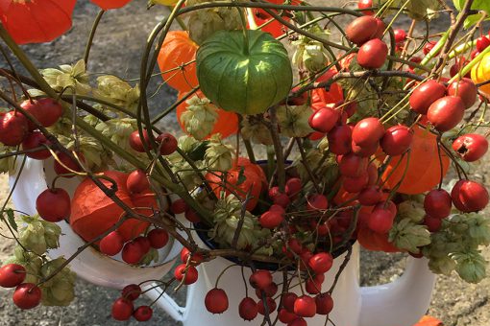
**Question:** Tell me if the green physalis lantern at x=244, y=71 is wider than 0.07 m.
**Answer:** no

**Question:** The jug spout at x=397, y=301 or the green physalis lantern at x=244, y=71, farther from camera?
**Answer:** the jug spout

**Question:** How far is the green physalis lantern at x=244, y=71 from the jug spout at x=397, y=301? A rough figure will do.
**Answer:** approximately 24 cm

